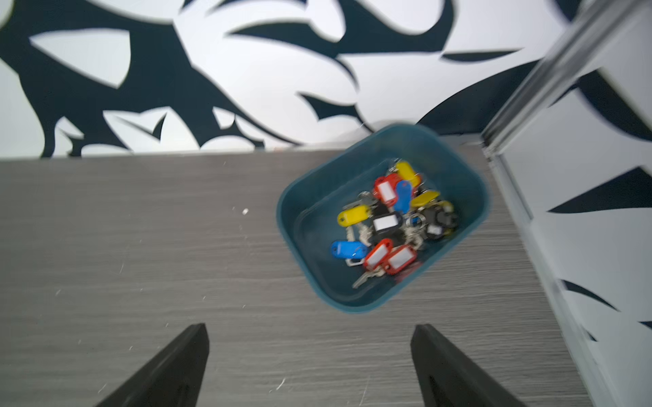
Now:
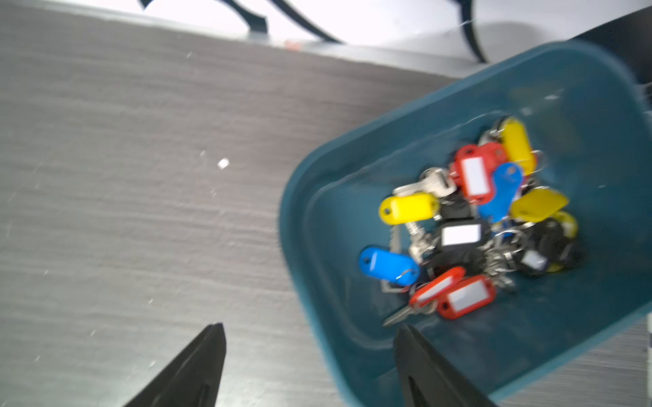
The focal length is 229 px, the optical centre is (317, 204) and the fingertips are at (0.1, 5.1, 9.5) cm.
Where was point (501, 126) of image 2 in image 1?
[395, 165]
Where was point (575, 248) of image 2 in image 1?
[453, 216]
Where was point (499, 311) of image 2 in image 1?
[420, 262]
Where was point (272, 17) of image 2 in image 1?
[266, 139]
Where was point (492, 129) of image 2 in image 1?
[391, 167]
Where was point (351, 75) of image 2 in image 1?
[312, 157]
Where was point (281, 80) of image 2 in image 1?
[275, 166]
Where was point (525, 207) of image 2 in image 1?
[417, 201]
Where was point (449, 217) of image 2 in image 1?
[377, 215]
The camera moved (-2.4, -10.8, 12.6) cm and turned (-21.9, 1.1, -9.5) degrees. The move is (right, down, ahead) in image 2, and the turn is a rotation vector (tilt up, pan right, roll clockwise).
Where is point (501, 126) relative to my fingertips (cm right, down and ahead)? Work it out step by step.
In image 1: (395, 165)
Lens distortion: small
With the camera's turn undone = (395, 165) rotated by (21.9, -1.1, 9.5) degrees = (415, 81)
Parallax in x = 415 - 501 = -86 px
Pixels from centre = 415 - 317 = 98 px
Depth = (focal length × move right - pixels from centre × move ahead) / parallax = (229 × (-2.4) - 98 × 12.6) / (-86) = (-549.6 - 1234.8) / (-86) = -1784.4 / (-86) = 20.7 cm
Right of the camera ≈ 16.7 cm
Down from the camera ≈ -6.6 cm
From the fingertips = (right, down, depth) - fingertips = (16.7, -6.6, 20.7) - (0.1, 5.1, 9.5) = (16.6, -11.7, 11.2) cm
Is that point where the fingertips would close? no
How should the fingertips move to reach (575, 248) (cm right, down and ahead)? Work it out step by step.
In image 1: (453, 216)
Lens distortion: small
With the camera's turn undone = (453, 216) rotated by (21.9, -1.1, 9.5) degrees = (455, 150)
Parallax in x = 455 - 575 = -120 px
Pixels from centre = 455 - 317 = 138 px
Depth = (focal length × move right - pixels from centre × move ahead) / parallax = (229 × (-2.4) - 138 × 12.6) / (-120) = (-549.6 - 1738.8) / (-120) = -2288.4 / (-120) = 19.1 cm
Right of the camera ≈ 21.7 cm
Down from the camera ≈ 3.4 cm
From the fingertips = (right, down, depth) - fingertips = (21.7, 3.4, 19.1) - (0.1, 5.1, 9.5) = (21.6, -1.7, 9.6) cm
Is that point where the fingertips would close? no
